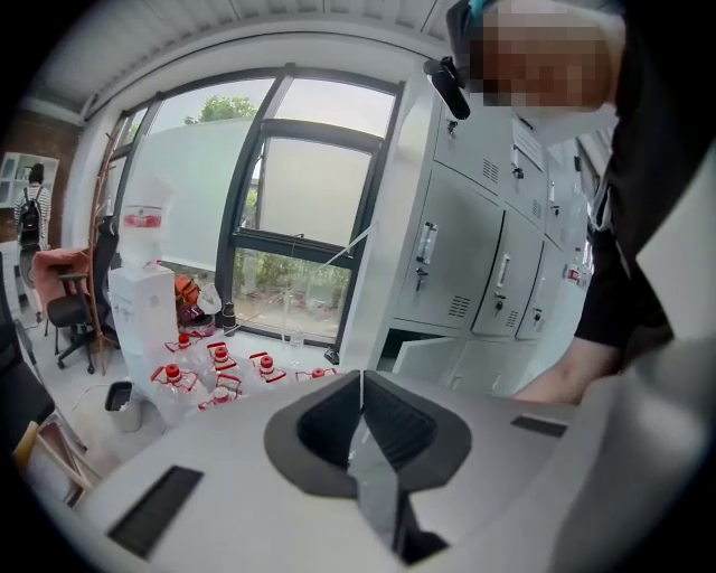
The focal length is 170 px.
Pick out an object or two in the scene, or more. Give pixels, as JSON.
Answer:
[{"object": "window", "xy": [303, 214]}]

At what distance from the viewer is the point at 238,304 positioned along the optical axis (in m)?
1.190

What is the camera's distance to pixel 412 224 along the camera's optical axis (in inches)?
16.03

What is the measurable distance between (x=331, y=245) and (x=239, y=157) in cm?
92.3

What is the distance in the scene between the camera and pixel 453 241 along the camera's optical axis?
1.403ft

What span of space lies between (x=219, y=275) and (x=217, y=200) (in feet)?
1.930

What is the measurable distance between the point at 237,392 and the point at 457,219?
3.370 feet

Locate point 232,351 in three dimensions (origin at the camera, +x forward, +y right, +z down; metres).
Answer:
(0.909, -0.826, 0.428)

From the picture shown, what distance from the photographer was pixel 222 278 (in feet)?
3.329

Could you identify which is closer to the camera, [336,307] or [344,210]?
[344,210]

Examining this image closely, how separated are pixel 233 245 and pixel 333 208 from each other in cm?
77.8

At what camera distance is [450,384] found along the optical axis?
54.1 cm

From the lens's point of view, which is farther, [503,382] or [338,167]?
[338,167]

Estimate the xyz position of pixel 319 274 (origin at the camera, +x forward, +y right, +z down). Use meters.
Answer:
(1.224, -0.292, -0.086)

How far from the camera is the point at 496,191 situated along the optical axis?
40.9 centimetres

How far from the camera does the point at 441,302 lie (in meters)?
0.464

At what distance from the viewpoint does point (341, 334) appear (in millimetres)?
1185

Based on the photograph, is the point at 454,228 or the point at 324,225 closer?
the point at 454,228
